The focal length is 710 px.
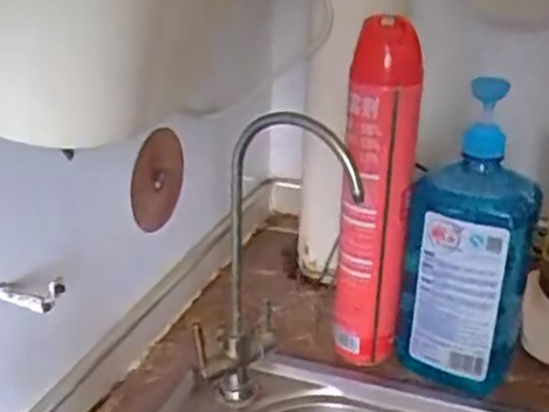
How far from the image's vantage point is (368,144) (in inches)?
24.47

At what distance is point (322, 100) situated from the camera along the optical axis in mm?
832

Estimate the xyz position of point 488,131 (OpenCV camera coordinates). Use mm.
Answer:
(185, -64, 612)

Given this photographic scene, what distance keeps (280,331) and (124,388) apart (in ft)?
0.613

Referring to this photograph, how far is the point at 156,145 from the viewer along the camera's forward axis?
685 millimetres

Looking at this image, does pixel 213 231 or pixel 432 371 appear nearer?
pixel 432 371

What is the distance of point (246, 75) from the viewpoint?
74.8 cm

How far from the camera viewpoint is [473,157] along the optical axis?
0.626m

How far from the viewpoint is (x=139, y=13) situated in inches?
20.20

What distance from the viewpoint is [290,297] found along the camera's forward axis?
0.827 meters

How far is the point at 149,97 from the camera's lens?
0.672 m

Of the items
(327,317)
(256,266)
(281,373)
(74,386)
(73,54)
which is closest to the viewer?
(73,54)

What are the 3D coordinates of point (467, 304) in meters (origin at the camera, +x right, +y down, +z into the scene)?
(0.174, 0.089, 0.641)

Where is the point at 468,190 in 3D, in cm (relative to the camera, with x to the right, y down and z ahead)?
(17.0, -1.4, 62.1)

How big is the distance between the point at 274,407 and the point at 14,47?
1.278 ft

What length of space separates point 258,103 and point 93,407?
36.1cm

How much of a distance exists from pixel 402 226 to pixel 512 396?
0.205 metres

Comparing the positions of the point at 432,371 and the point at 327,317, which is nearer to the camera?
the point at 432,371

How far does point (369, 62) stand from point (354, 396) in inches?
12.38

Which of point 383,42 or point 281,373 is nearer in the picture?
point 383,42

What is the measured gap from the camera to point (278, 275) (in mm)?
892

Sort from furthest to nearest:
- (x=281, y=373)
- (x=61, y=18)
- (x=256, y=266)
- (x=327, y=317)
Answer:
(x=256, y=266) > (x=327, y=317) > (x=281, y=373) > (x=61, y=18)

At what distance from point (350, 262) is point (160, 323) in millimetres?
221
